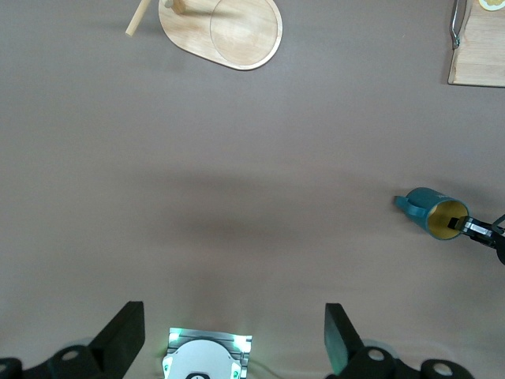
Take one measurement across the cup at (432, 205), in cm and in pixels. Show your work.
Actual span ≈ 7.3 cm
Edge pixels: (422, 227), (438, 193)
Apparent span = sqrt((438 - 422)^2 + (227 - 193)^2) = 38 px
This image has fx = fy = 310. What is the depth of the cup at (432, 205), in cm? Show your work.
Depth = focal length * actual span / apparent span = 310 * 7.3 / 38 = 59.6 cm
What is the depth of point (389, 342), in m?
0.75
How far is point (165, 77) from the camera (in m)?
0.57
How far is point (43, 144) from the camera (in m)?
0.60
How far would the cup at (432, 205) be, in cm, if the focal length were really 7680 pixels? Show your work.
Depth = focal length * actual span / apparent span = 7680 * 7.3 / 38 = 1475.4 cm
